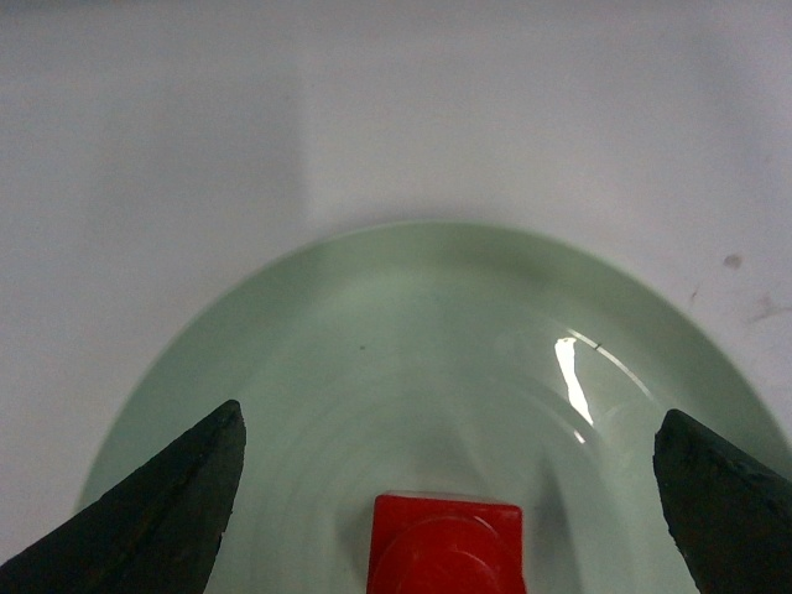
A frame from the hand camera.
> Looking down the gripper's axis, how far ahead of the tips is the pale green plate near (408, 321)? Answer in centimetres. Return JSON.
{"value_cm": 5.2}
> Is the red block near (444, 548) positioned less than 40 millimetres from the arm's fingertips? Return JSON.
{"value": true}
